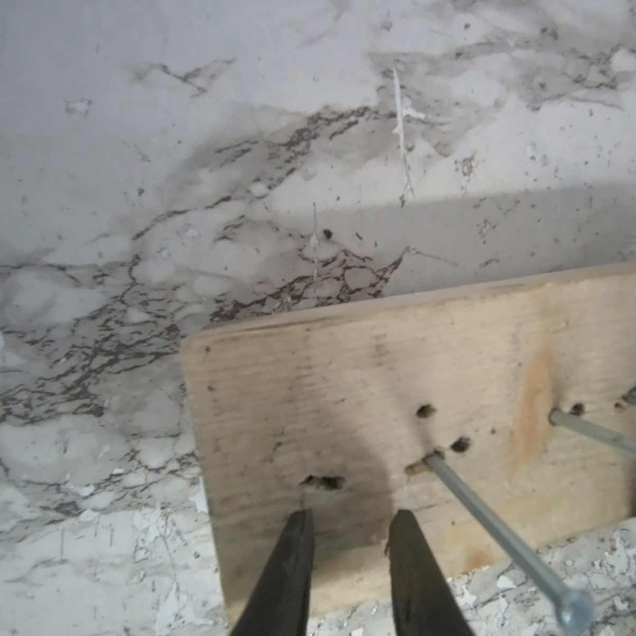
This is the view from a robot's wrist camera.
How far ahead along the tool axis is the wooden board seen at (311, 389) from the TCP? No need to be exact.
9 millimetres
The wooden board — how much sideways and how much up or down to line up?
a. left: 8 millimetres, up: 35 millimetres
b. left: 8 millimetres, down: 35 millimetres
a. left: 8 millimetres, up: 35 millimetres
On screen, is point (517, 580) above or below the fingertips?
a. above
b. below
b. below
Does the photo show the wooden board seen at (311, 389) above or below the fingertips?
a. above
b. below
a. above
